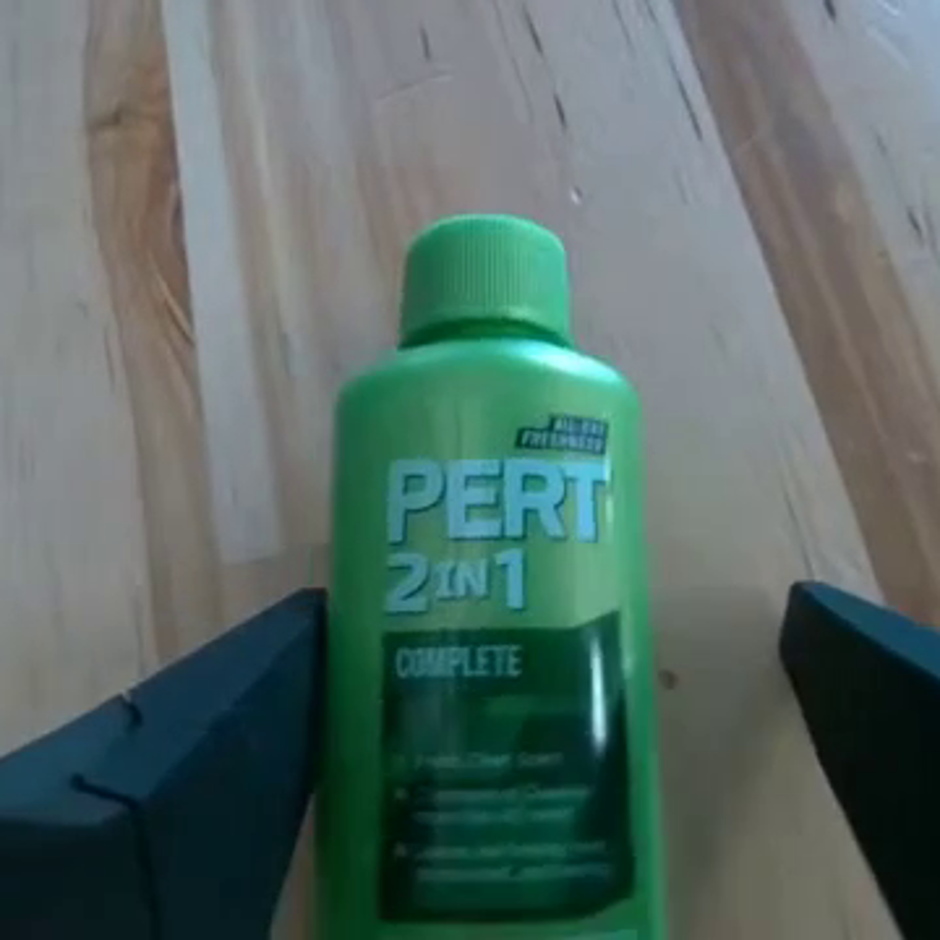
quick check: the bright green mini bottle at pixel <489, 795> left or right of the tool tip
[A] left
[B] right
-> A
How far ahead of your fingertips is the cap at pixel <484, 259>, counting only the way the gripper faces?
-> 0.3 inches
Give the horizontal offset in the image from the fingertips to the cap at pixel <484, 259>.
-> 0.5 inches to the left
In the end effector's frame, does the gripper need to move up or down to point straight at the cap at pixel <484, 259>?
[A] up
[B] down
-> A
